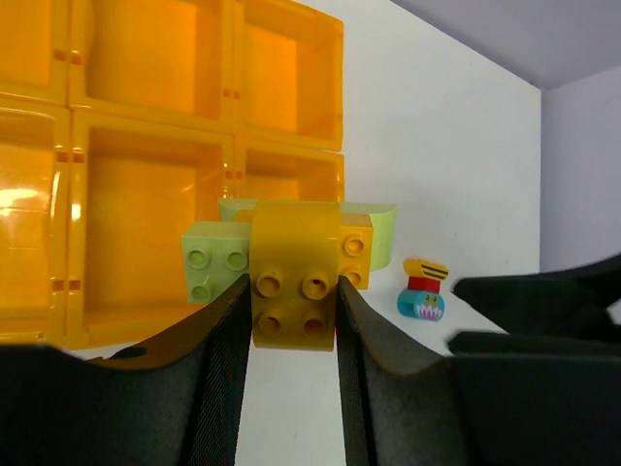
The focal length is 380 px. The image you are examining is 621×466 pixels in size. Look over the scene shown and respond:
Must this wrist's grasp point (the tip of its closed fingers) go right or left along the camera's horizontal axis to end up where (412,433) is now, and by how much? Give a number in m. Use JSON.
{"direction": "right", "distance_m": 0.019}

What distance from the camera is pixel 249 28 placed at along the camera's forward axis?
421 millimetres

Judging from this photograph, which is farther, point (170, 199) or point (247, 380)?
point (247, 380)

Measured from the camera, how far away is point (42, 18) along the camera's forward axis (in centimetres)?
31.5

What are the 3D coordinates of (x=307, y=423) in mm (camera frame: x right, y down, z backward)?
(-2, 223, -447)

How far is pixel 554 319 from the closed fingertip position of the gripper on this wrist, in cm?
19.0

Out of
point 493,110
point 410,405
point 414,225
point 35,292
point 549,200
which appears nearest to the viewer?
point 410,405

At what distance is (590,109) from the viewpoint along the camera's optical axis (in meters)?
0.724

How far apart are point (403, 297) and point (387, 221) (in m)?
0.364

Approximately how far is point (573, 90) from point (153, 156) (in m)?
0.813

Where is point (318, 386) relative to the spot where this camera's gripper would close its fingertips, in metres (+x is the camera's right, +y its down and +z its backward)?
(0.018, 0.165, -0.308)

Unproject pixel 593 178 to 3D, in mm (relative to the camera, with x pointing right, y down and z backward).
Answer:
(539, -109, -712)

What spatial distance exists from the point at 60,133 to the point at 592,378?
309 mm

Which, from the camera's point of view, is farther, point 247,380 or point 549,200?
point 549,200

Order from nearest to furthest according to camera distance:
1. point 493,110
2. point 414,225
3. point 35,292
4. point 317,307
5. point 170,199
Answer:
point 317,307, point 35,292, point 170,199, point 414,225, point 493,110

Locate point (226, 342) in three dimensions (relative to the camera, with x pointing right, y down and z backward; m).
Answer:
(-0.021, 0.027, -0.097)

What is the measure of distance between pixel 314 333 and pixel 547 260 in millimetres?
787

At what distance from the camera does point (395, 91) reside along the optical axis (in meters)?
0.543

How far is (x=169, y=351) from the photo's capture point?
3.01 inches

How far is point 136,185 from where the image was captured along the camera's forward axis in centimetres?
35.4

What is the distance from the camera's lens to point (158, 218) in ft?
1.192

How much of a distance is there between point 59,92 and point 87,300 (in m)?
0.171

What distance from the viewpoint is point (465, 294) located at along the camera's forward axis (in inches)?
10.00

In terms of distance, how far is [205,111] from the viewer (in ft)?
1.150

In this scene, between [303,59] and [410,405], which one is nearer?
[410,405]

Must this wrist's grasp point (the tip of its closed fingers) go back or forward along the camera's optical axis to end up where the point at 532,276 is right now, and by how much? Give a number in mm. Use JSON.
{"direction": "forward", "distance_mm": 93}

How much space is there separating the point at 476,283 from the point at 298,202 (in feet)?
0.532
